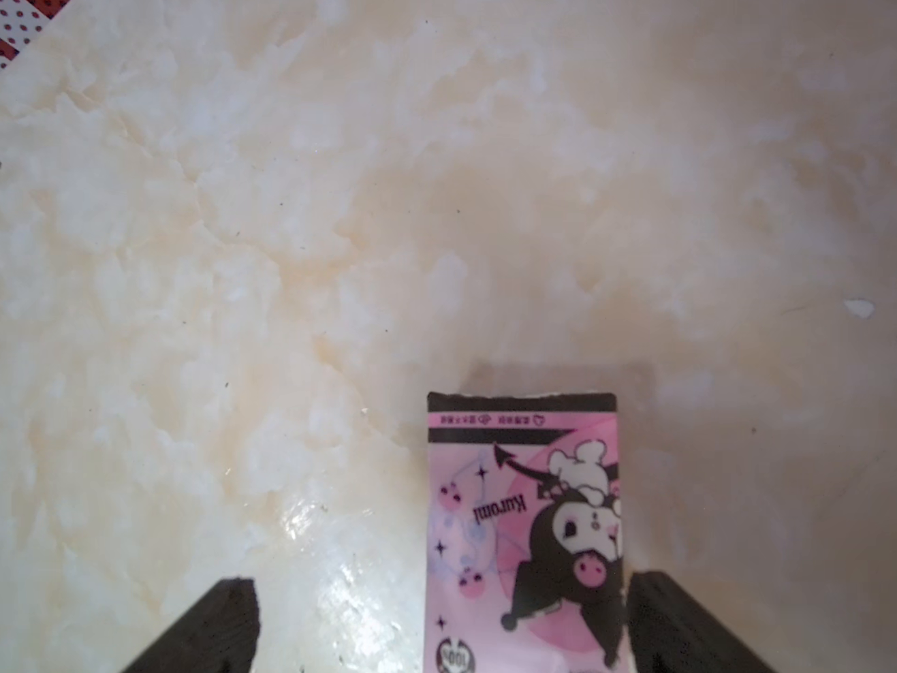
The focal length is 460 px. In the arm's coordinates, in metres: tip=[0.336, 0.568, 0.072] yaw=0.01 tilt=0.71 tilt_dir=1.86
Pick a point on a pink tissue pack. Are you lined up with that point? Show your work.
Pink tissue pack: pixel (522, 550)
Spot straight below the gripper: (459, 583)
Error right in the image ≈ 0.016 m
Error up in the image ≈ 0.009 m
Image right, in the arm's axes = (cos(yaw), sin(yaw)) = (cos(0.01), sin(0.01)) = (1.000, 0.010)
Image up, in the arm's axes = (-sin(yaw), cos(yaw)) = (-0.010, 1.000)
Move = error right × image right + error up × image up = 0.016 × (1.000, 0.010) + 0.009 × (-0.010, 1.000) = (0.016, 0.009) m
Target = tip + move = (0.336, 0.568) + (0.016, 0.009) = (0.352, 0.577) m
Length of the move = √(0.016² + 0.009²) = 0.018 m
Lined up (within 0.02 m)? 0.018 < 0.02, so yes
